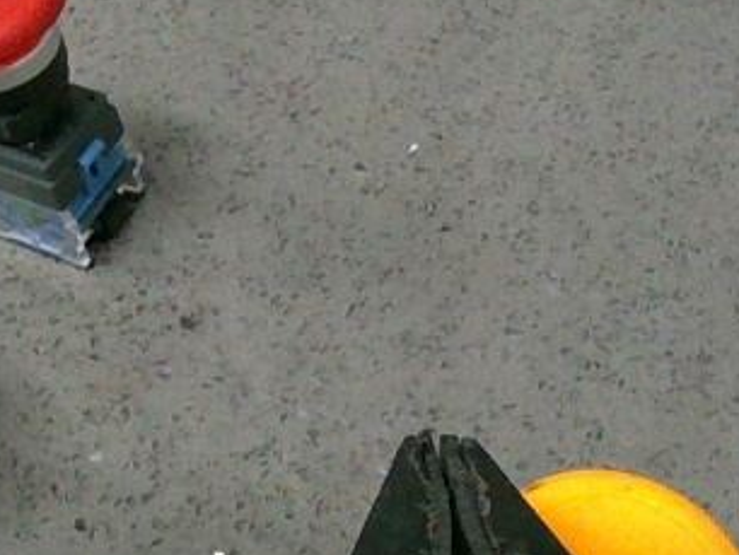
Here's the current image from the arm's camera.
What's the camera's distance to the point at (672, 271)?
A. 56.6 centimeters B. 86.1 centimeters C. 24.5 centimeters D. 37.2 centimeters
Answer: C
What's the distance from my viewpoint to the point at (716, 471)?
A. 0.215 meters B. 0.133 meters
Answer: A
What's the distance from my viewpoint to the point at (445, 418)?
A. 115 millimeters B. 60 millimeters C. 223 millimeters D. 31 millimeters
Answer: C
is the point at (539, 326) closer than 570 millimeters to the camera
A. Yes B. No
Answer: A
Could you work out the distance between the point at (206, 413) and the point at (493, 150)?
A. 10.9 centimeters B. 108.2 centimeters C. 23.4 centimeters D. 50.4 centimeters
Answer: A
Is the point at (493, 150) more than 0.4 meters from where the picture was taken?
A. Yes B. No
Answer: B
